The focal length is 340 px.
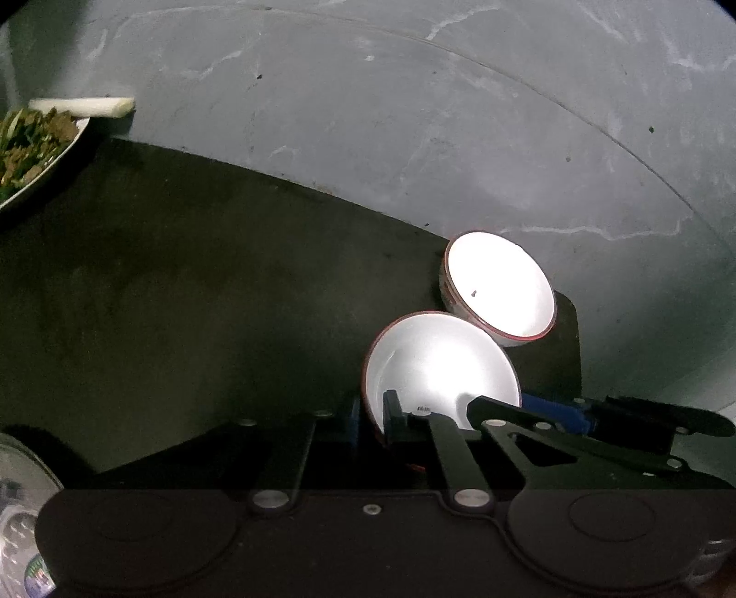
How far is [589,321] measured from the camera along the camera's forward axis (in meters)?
0.309

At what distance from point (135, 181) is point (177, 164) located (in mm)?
43

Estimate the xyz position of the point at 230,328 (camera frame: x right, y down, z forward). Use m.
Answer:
(-0.085, 0.009, 0.195)

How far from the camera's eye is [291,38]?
0.172 m

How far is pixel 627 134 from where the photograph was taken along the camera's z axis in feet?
0.521

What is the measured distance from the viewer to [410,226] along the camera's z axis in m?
0.275

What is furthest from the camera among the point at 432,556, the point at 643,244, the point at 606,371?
the point at 606,371

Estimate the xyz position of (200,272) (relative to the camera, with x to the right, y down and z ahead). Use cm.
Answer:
(-11.4, -2.7, 20.8)

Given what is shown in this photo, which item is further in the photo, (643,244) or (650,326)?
(650,326)

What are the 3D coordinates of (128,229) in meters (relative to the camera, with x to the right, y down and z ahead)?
(-0.187, -0.065, 0.210)

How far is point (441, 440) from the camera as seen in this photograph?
86mm

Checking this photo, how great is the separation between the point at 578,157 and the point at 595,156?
1.3 cm

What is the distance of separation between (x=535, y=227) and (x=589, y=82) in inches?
5.02

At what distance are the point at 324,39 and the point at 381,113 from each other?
68mm

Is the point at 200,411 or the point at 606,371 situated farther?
the point at 606,371

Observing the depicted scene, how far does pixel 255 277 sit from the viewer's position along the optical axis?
21.7cm

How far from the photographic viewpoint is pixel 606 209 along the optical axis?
0.211 m

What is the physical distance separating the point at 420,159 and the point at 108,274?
240mm

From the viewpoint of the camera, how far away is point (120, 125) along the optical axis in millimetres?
248

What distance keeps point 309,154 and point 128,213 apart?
0.156m

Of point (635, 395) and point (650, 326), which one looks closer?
point (650, 326)

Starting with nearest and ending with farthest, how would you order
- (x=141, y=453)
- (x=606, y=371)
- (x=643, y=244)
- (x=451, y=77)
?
1. (x=141, y=453)
2. (x=451, y=77)
3. (x=643, y=244)
4. (x=606, y=371)

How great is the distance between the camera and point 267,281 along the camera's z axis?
21.8 centimetres
